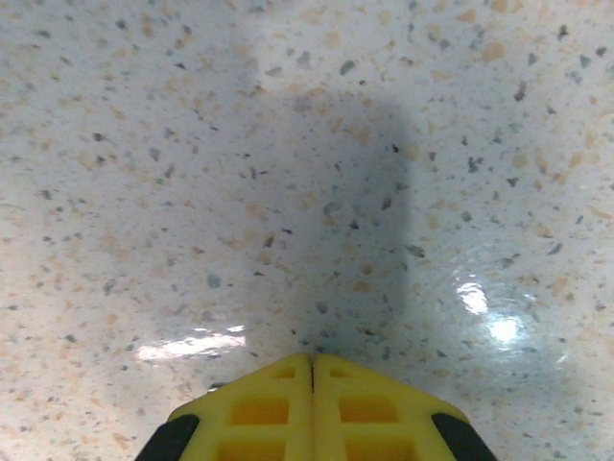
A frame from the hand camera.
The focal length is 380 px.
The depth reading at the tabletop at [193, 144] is 8.7 cm.
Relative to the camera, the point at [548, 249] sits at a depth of 8.4 cm.
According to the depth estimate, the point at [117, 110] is 8.7 cm from the camera.
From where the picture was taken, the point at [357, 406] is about 7.3 cm away.
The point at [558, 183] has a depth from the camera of 8.1 cm.
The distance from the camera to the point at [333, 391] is 7.1 cm.
